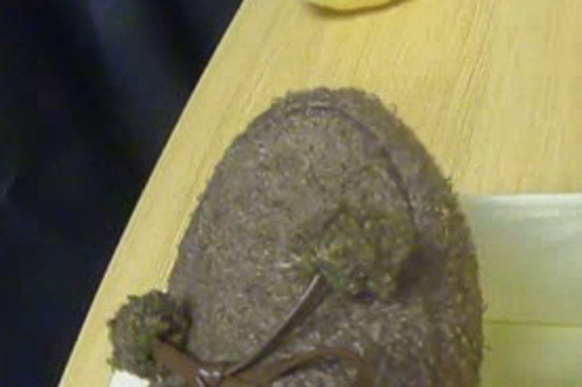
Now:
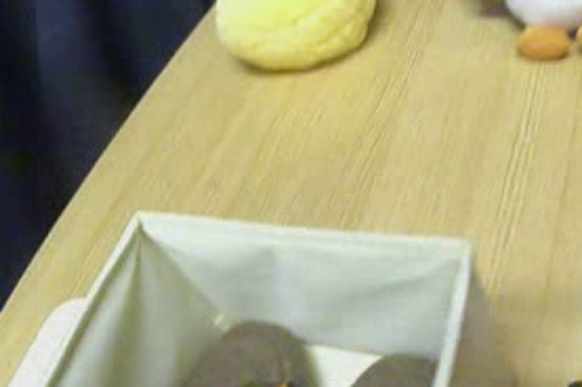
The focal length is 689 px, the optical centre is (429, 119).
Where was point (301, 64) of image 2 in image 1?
[378, 0]
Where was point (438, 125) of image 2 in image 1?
[540, 52]
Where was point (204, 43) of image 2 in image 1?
out of view
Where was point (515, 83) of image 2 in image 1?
out of view
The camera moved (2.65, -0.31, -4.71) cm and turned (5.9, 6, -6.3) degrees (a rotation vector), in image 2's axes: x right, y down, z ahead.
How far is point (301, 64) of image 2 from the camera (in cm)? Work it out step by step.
Same point in image 1: (378, 0)
Lens distortion: too large to triangulate
Depth ≈ 66.7 cm
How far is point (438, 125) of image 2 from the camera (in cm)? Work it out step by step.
Same point in image 1: (540, 52)
Lens distortion: too large to triangulate
Depth ≈ 59.2 cm
